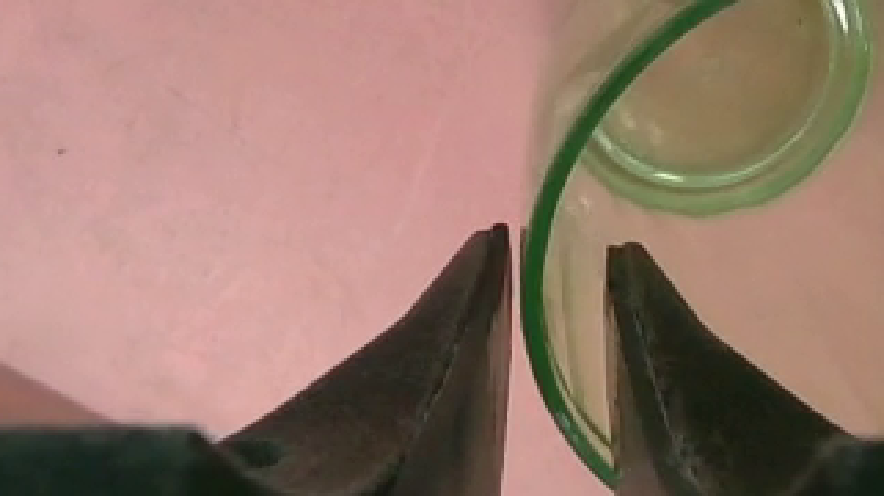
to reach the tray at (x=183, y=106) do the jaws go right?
No.
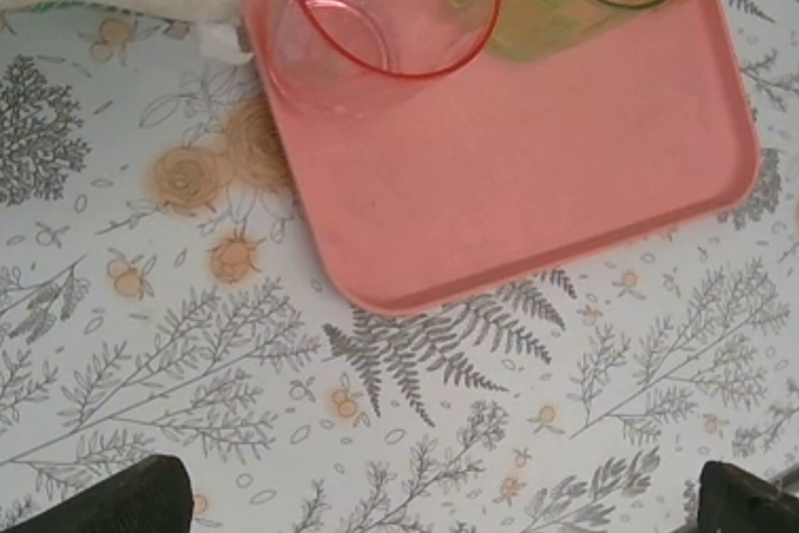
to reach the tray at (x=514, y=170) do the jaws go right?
Yes.
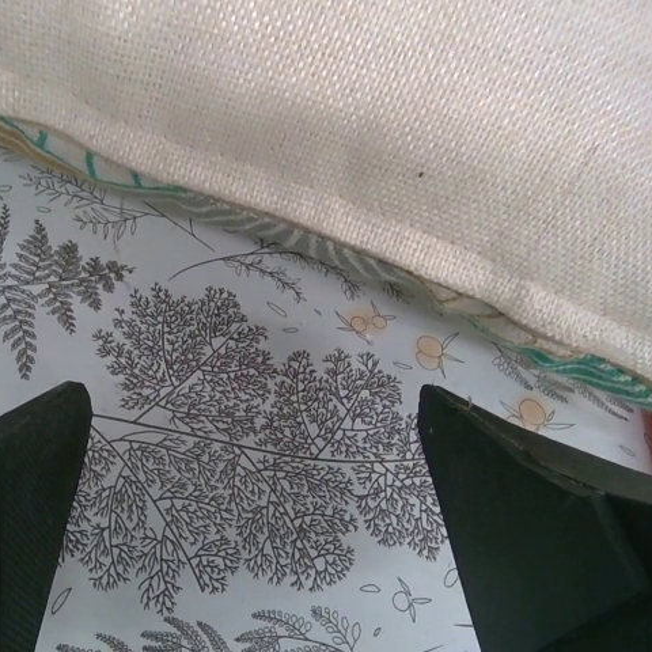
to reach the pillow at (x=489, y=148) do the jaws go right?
Yes.
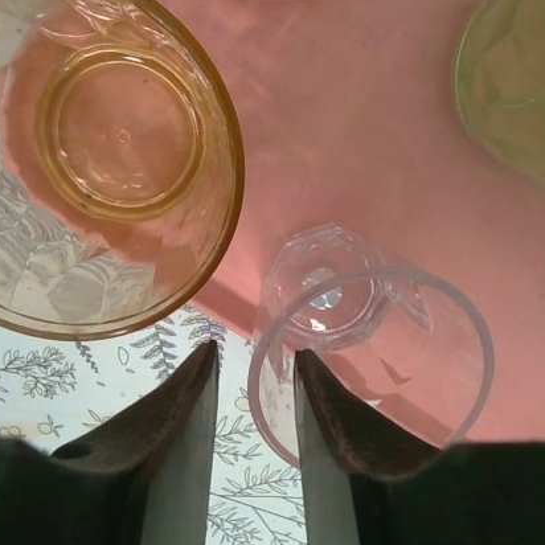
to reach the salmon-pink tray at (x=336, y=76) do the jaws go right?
Yes.
